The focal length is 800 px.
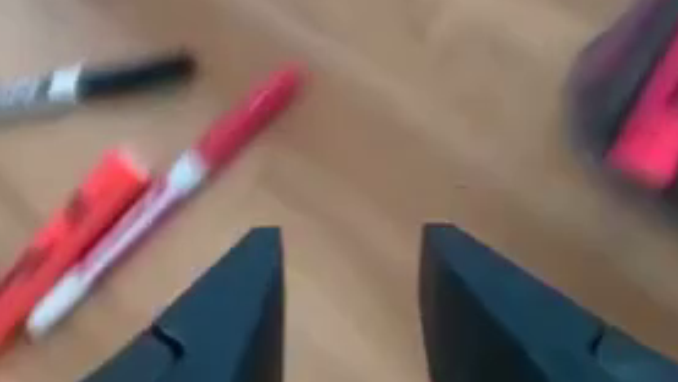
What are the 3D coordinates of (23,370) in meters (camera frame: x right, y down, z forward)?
(-0.120, 0.068, 0.299)

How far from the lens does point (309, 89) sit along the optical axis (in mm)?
282

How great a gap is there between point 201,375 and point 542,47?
0.220 metres

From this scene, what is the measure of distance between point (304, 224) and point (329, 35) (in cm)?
6.8

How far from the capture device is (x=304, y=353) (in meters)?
0.271

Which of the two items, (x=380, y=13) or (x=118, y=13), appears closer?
(x=380, y=13)

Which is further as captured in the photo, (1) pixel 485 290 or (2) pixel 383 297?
(2) pixel 383 297

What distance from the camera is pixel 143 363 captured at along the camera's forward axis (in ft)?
0.223

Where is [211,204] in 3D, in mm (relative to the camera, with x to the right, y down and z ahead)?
(-46, 5, 286)

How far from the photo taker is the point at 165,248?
0.949ft

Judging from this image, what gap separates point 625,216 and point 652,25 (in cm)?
6.1

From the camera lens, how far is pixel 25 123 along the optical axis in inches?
12.31

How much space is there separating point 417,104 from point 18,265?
6.24 inches

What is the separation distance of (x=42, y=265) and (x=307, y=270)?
0.098 m

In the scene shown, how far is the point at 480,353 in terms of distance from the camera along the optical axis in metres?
0.083

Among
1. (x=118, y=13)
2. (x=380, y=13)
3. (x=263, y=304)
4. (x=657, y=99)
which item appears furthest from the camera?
(x=118, y=13)

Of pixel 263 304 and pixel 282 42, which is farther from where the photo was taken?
pixel 282 42

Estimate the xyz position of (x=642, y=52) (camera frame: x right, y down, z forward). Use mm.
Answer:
(95, -44, 254)

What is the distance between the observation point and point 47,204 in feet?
1.002

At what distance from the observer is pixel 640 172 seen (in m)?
0.228

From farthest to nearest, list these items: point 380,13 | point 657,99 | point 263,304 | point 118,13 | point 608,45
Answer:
point 118,13 → point 380,13 → point 608,45 → point 657,99 → point 263,304

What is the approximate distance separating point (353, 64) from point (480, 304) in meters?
0.205

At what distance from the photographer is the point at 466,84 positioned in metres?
0.267
